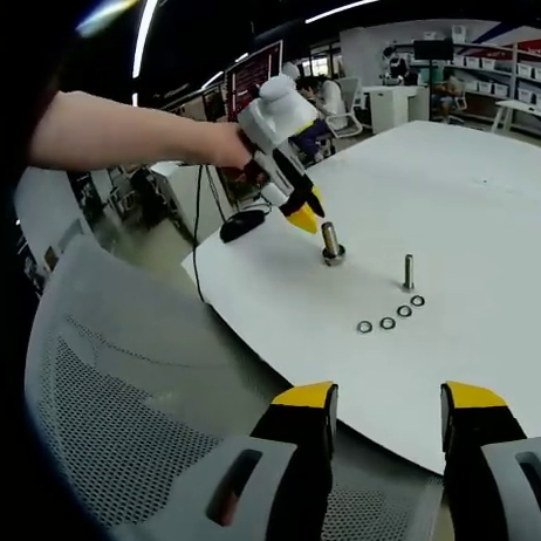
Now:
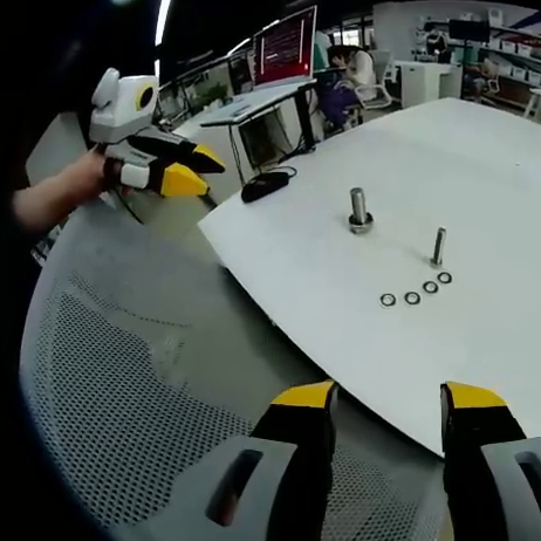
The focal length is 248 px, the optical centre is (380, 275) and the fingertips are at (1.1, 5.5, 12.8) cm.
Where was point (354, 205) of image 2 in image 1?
[326, 239]
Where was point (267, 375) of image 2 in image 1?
[256, 404]
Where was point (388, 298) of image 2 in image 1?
[365, 325]
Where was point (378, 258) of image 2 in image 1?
[352, 288]
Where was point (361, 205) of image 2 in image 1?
[332, 238]
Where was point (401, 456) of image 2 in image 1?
[390, 473]
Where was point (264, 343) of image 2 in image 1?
[251, 376]
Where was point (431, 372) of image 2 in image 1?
[413, 390]
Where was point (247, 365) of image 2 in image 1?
[237, 396]
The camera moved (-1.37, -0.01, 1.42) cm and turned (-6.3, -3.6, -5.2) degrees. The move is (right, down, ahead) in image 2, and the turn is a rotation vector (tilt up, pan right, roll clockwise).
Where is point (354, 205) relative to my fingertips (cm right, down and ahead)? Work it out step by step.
In image 1: (326, 239)
Lens distortion: small
Corrected for the turn = (326, 239) rotated by (6.3, 3.6, 5.2) degrees = (346, 207)
Shift in x = 346 - 354 = -8 px, too small to triangulate
Estimated depth ≈ 33.3 cm
Right of the camera ≈ -3.6 cm
Down from the camera ≈ -9.7 cm
From the fingertips = (right, down, depth) - fingertips = (-3.6, -9.7, 33.3) - (1.1, 5.5, 12.8) = (-4.7, -15.2, 20.5) cm
Between the fingers? no
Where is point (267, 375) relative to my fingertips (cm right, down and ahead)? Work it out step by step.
In image 1: (256, 404)
Lens distortion: too large to triangulate
Estimated depth ≈ 24.9 cm
Right of the camera ≈ -13.0 cm
Down from the camera ≈ 11.6 cm
From the fingertips = (right, down, depth) - fingertips = (-13.0, 11.6, 24.9) - (1.1, 5.5, 12.8) = (-14.1, 6.1, 12.1) cm
Between the fingers? no
